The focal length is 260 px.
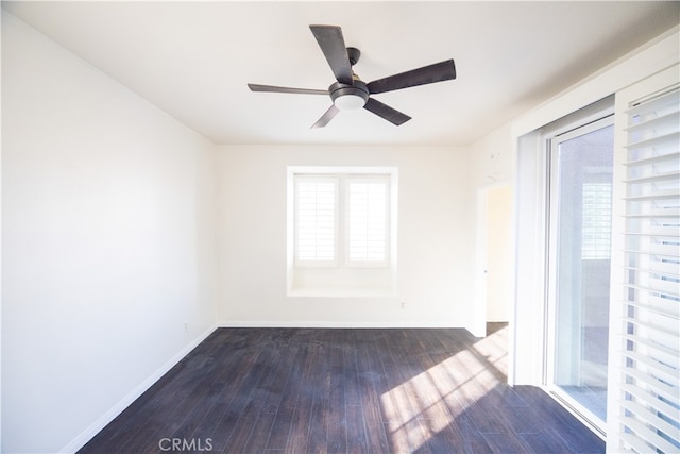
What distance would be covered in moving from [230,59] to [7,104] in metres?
1.17

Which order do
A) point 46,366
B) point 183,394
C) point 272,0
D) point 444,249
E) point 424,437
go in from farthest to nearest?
point 444,249 → point 183,394 → point 424,437 → point 46,366 → point 272,0

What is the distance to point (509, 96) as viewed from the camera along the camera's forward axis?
87.4 inches

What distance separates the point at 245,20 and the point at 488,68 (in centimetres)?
158

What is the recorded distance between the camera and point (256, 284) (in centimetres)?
381

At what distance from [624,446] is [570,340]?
87cm

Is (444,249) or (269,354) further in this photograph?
(444,249)

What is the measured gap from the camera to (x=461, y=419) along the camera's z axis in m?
2.05

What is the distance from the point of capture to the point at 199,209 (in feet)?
10.8

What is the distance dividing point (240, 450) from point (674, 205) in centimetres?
287

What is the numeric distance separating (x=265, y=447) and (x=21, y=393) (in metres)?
1.40

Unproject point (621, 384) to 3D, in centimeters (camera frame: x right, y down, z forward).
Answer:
(158, 88, 148)

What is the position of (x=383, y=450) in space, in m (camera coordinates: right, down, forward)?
(0.29, 1.50, 1.77)

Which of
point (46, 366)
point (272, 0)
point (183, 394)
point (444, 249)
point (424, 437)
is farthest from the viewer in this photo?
point (444, 249)

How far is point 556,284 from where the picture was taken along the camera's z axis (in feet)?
7.63

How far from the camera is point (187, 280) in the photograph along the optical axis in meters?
3.03

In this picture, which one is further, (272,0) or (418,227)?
(418,227)

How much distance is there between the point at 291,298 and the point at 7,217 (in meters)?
2.87

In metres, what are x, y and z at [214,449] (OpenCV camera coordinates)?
(-0.85, 1.50, 1.78)

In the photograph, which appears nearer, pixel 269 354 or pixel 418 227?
pixel 269 354

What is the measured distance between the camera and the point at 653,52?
51.5 inches

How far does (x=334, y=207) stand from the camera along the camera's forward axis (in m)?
4.23

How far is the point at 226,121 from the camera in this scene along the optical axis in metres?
2.85
